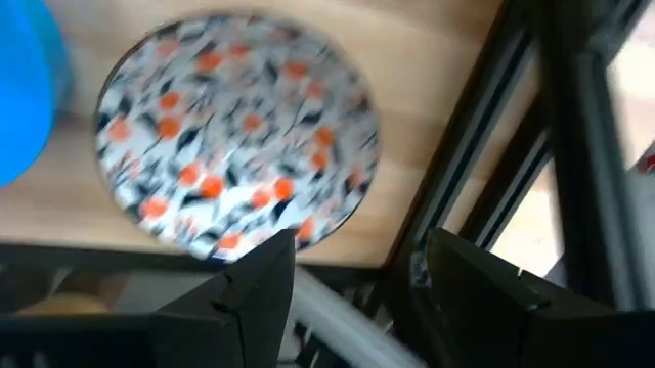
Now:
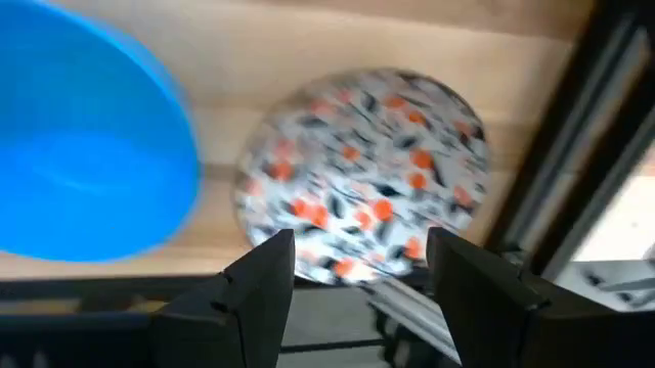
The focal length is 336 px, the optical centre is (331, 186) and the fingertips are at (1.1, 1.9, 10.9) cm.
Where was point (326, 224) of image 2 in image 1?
[215, 196]
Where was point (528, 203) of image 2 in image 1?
[436, 202]
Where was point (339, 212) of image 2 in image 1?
[232, 185]
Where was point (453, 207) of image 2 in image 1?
[348, 189]
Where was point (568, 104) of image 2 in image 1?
[473, 105]
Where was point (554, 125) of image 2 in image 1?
[460, 124]
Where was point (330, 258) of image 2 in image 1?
[215, 233]
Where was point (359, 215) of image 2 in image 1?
[255, 191]
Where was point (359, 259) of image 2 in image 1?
[248, 237]
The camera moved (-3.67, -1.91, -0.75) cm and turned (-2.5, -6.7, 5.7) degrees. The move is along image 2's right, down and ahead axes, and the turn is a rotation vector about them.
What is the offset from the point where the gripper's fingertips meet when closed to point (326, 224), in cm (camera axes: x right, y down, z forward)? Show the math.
In image 1: (215, 196)
Lens distortion: small
Without the rotation = (215, 196) rotated by (2.5, 6.7, -5.7) degrees = (258, 190)
Disparity in x = 258 - 326 = -68 px
Pixels from centre = 258 - 331 = -73 px
Depth = (focal length * move right - pixels from centre * move ahead) / disparity = (336 * (-3.67) - (-73) * (-0.75)) / (-68) = (-1233.12 - 54.75) / (-68) = -1287.87 / (-68) = 18.9 cm
Right of the camera = (x - centre x) * depth / focal length = (326 - 331) * 18.9 / 336 = -0.3 cm
Down from the camera = (y - centre y) * depth / focal length = (224 - 186) * 18.9 / 336 = 2.1 cm
From the fingertips = (right, down, depth) - fingertips = (-0.3, 2.1, 18.9) - (1.1, 1.9, 10.9) = (-1.4, 0.2, 8.0) cm
Would the fingertips close on that exact spot? no
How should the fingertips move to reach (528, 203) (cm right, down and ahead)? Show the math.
In image 1: (436, 202)
Lens distortion: small
Without the rotation = (436, 202) rotated by (2.5, 6.7, -5.7) degrees = (481, 175)
Disparity in x = 481 - 528 = -47 px
Pixels from centre = 481 - 331 = 150 px
Depth = (focal length * move right - pixels from centre * move ahead) / disparity = (336 * (-3.67) - 150 * (-0.75)) / (-47) = (-1233.12 - (-112.5)) / (-47) = -1120.62 / (-47) = 23.8 cm
Right of the camera ≈ 14.2 cm
Down from the camera ≈ 1.3 cm
From the fingertips = (right, down, depth) - fingertips = (14.2, 1.3, 23.8) - (1.1, 1.9, 10.9) = (13.1, -0.6, 12.9) cm
Would the fingertips close on that exact spot? no
